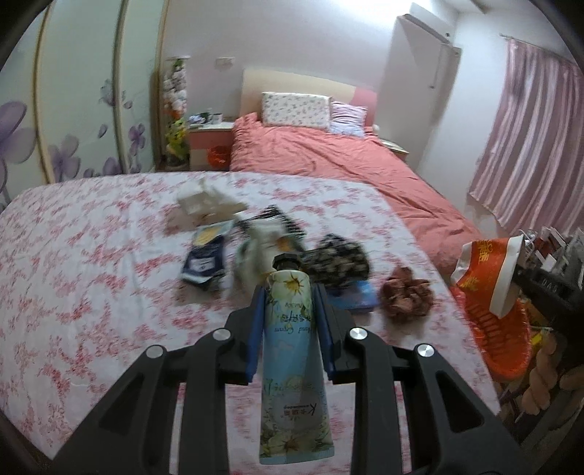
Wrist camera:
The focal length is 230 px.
**how far away is the brown crumpled wad at (x=405, y=294) from pixel (x=368, y=110)
(in millimetres) Use a full sentence.**
In the real scene, pixel (x=368, y=110) and the brown crumpled wad at (x=405, y=294) are separated by 2507 millimetres, point to point.

**What's the distance from my viewpoint to pixel (x=159, y=232)? (in millimetres) Use a full sentence.**
The depth of pixel (x=159, y=232) is 300 millimetres.

**Depth estimate for pixel (x=302, y=166), please. (in millimetres) Use a full sentence.**
Along the camera's viewing axis, pixel (x=302, y=166) is 1204 millimetres out.

**Compare the hand cream tube at (x=292, y=365) with the black-and-white patterned wrapper at (x=338, y=265): which one is closer to the camera? Use a full sentence.**
Looking at the hand cream tube at (x=292, y=365) and the black-and-white patterned wrapper at (x=338, y=265), what sits nearer the lens is the hand cream tube.

**Q: distance between the dark blue packet at (x=204, y=265) and the black-and-white patterned wrapper at (x=338, y=265)? (in millimetres) Use a full sentence.**
The distance of the dark blue packet at (x=204, y=265) from the black-and-white patterned wrapper at (x=338, y=265) is about 148 millimetres.

**Between pixel (x=226, y=106) and the dark blue packet at (x=204, y=265), what's closest to the camera? Use a full sentence.**
Between pixel (x=226, y=106) and the dark blue packet at (x=204, y=265), the one that comes first in depth is the dark blue packet at (x=204, y=265).

**Estimate the depth separation of pixel (x=305, y=182) relative to pixel (x=314, y=238). (in millimetres) Use a full sentence.**
The depth gap between pixel (x=314, y=238) and the farther pixel (x=305, y=182) is 142 millimetres.

